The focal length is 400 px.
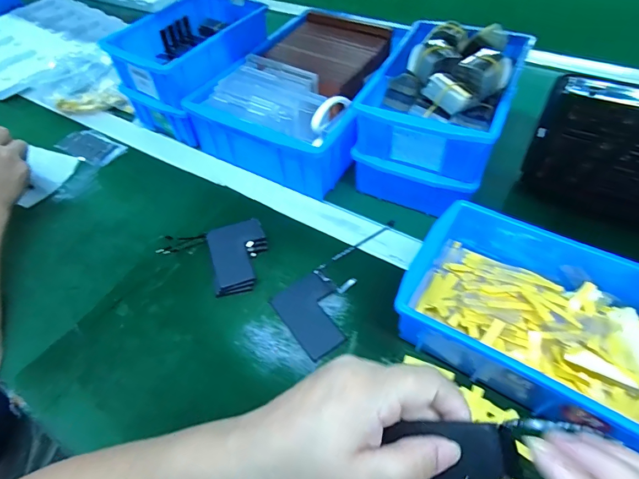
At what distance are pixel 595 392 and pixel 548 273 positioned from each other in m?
0.104

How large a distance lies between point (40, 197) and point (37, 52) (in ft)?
1.373

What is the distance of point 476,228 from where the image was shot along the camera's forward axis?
0.400 meters

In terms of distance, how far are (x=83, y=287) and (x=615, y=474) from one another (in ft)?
1.441

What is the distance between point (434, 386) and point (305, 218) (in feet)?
0.922

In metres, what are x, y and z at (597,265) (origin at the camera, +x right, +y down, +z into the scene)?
(0.240, 0.022, 0.361)

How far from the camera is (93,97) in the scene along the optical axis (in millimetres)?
601

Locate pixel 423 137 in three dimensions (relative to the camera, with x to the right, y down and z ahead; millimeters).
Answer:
(96, -95, 376)

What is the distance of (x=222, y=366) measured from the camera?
34.9 cm

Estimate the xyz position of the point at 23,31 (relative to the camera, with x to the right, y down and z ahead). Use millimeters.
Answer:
(-596, -419, 756)

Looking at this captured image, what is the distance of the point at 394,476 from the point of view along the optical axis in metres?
0.187

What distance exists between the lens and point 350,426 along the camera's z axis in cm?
18.7

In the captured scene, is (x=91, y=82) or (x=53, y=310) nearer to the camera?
(x=53, y=310)

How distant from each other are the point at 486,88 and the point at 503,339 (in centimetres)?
23.5

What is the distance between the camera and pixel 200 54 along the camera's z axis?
487 millimetres

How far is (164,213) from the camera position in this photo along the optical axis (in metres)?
0.465

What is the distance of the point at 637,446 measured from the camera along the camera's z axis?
0.891 ft

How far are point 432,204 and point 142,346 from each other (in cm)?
32.5

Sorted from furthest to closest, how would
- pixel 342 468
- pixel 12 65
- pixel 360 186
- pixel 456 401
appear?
pixel 12 65 → pixel 360 186 → pixel 456 401 → pixel 342 468

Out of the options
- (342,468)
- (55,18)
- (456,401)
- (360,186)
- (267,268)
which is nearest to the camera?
(342,468)

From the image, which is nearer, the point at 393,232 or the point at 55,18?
the point at 393,232

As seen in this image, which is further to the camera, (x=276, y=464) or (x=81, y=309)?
(x=81, y=309)

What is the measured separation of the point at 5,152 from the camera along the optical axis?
403 millimetres
